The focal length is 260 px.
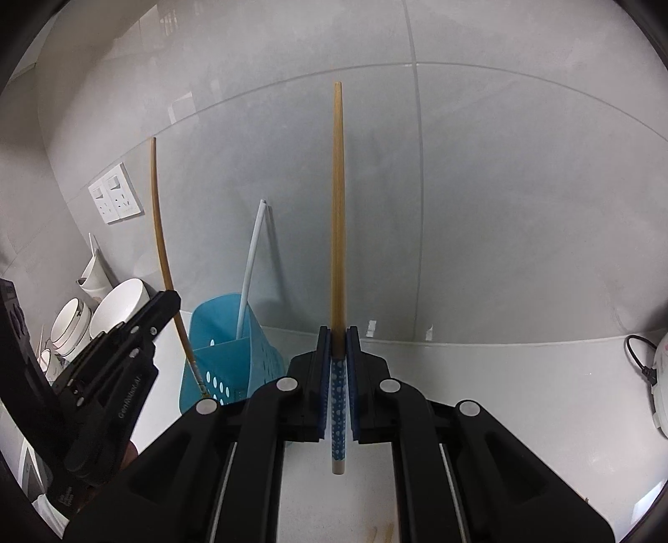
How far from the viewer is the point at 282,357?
361 mm

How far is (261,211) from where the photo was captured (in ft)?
0.79

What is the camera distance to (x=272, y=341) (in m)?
0.39

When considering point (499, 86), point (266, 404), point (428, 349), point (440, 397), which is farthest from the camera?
point (428, 349)

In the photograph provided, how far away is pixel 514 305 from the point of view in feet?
0.84

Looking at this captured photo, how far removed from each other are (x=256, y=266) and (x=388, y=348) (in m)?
0.21

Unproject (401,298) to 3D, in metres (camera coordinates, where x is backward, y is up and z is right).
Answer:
(-0.292, -0.030, 0.071)

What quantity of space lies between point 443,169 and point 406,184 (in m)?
0.03

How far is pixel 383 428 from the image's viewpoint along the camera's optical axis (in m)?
0.07

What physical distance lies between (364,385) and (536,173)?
21.3cm

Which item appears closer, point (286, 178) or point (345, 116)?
point (345, 116)

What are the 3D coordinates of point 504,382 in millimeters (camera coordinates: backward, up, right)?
(-266, -147, 219)

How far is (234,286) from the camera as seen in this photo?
13.94 inches

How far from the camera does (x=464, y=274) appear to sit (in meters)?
0.25

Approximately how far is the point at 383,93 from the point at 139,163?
308 mm

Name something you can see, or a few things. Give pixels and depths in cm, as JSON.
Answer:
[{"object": "white table", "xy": [522, 397], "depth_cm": 24.3}, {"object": "blue basket", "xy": [234, 359], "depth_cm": 26.2}]

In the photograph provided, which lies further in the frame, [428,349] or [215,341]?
[428,349]

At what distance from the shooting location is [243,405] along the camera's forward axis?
0.07 metres
